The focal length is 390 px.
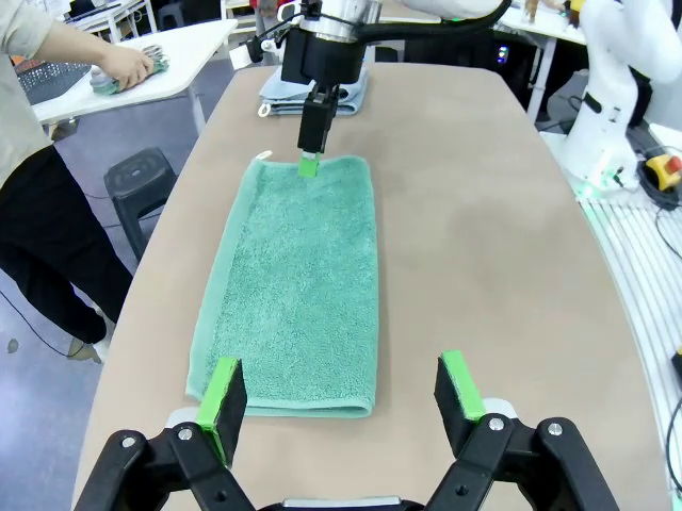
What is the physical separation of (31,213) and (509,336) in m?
0.853

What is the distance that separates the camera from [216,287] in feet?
1.331

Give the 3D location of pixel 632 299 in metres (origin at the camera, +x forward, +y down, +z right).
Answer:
(0.542, 0.065, 0.515)

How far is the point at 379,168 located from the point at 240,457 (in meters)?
0.411

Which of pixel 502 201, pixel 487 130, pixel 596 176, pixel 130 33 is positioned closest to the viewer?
pixel 502 201

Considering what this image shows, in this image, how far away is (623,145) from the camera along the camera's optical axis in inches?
25.59

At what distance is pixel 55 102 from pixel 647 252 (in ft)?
5.170

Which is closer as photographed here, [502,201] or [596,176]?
[502,201]

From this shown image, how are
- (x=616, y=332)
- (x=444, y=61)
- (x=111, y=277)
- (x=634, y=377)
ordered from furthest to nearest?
(x=444, y=61) → (x=111, y=277) → (x=616, y=332) → (x=634, y=377)

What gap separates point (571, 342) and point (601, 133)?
1.743 ft

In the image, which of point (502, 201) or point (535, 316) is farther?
point (502, 201)

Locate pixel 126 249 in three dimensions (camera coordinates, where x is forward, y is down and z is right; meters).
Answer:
(1.660, -0.064, -1.020)

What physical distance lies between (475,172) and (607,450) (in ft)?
1.332

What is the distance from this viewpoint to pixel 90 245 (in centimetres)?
79.3

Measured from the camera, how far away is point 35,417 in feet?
3.713

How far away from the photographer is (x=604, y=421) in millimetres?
299

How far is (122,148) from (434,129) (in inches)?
92.21

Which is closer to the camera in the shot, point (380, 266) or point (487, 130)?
point (380, 266)

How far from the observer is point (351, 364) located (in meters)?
0.355

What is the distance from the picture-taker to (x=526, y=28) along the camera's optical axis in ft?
4.487

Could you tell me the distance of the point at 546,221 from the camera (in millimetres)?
467

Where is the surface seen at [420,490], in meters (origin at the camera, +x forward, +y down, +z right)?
(0.281, 0.190, 0.067)

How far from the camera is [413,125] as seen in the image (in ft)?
2.010
